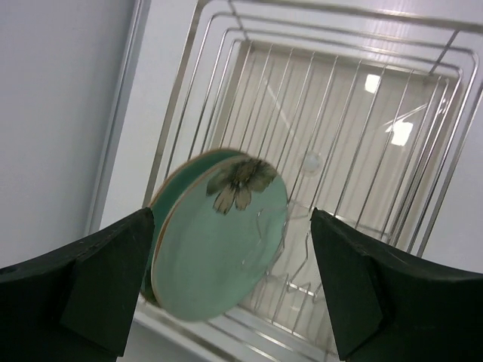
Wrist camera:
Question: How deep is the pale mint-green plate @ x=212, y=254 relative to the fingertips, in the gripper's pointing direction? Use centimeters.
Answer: ~7.1 centimeters

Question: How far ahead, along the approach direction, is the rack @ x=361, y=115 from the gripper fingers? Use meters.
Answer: ~0.241 meters

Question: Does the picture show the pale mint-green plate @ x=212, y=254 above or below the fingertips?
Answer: below

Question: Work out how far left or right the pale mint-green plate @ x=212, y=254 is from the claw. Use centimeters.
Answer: left 2.9 centimeters

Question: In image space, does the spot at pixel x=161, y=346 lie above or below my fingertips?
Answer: below

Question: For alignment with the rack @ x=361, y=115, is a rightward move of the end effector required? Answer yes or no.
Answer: yes

